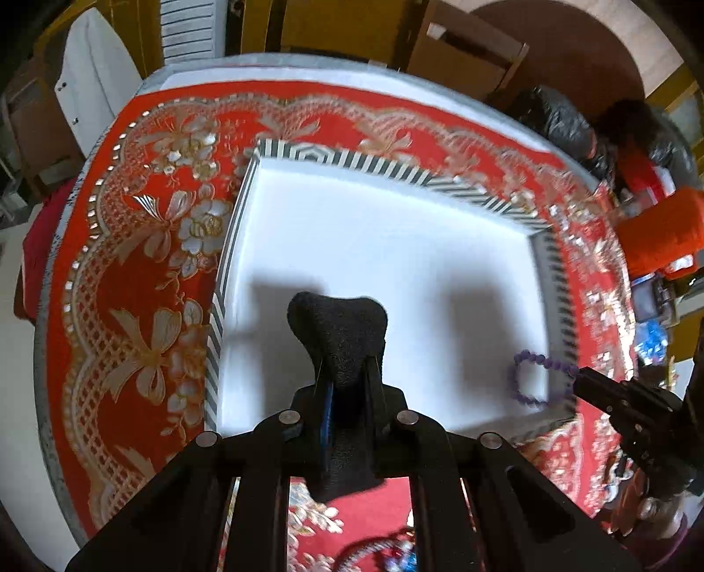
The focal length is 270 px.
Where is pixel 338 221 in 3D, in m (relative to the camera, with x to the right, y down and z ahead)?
(-0.011, -0.060, 0.213)

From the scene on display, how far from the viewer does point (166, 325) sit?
0.157 m

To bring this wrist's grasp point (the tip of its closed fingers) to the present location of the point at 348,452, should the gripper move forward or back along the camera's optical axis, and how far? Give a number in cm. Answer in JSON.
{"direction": "back", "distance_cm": 2.3}

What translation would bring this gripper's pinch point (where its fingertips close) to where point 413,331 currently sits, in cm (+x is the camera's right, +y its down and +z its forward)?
(4.7, -0.7, 7.4)

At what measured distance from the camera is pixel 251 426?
0.154 m

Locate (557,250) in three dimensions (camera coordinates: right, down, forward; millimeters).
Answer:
(243, -54, 251)

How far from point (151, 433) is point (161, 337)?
71mm

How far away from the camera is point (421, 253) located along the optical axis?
22.7 centimetres

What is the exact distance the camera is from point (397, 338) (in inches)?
7.86

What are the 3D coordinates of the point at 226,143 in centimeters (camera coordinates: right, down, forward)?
(-12.2, -14.7, 21.1)

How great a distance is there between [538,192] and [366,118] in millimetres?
298

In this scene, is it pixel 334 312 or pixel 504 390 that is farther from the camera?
pixel 504 390

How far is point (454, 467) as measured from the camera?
5.6 cm

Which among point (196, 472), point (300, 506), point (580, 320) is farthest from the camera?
point (580, 320)

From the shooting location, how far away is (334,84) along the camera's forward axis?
0.282 m

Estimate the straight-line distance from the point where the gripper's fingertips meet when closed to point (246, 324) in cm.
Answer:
8.4

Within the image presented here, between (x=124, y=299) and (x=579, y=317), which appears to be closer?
(x=124, y=299)

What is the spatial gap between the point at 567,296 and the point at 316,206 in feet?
0.930

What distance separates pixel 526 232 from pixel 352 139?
9.21 inches

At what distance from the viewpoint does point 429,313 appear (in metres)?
0.213

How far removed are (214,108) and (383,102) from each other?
21.5 cm

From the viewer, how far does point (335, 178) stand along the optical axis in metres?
0.222

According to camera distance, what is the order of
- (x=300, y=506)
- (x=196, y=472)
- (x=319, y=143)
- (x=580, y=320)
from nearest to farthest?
1. (x=196, y=472)
2. (x=300, y=506)
3. (x=319, y=143)
4. (x=580, y=320)

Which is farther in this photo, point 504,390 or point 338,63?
point 338,63

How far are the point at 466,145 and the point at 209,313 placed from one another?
371 mm

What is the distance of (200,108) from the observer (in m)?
0.216

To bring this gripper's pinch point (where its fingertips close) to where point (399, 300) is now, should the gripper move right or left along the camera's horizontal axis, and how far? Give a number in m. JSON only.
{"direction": "right", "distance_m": 0.036}
